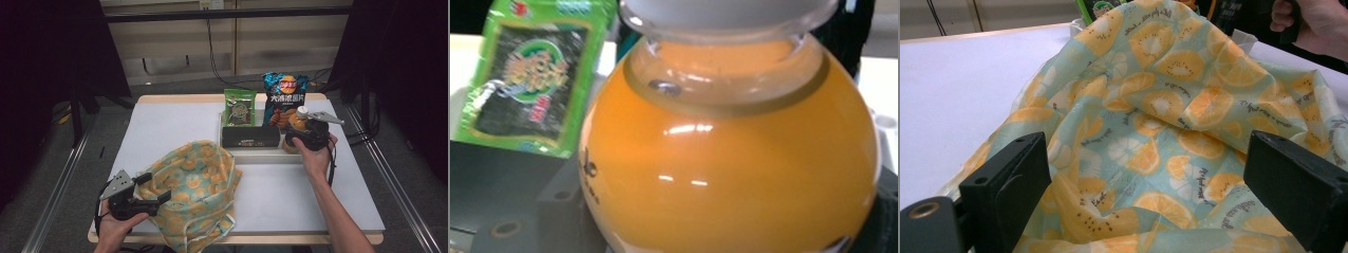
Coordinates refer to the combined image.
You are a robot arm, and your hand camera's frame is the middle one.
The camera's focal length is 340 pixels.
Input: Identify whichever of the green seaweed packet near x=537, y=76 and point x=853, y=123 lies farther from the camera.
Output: green seaweed packet near x=537, y=76
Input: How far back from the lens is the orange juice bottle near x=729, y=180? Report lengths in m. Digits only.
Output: 0.052
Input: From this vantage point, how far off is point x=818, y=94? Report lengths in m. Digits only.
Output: 0.057
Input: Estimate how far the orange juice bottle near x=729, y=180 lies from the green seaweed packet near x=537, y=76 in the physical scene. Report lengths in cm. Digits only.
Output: 23.9
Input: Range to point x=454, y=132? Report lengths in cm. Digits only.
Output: 27.7
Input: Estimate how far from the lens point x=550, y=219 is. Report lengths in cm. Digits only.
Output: 6.9
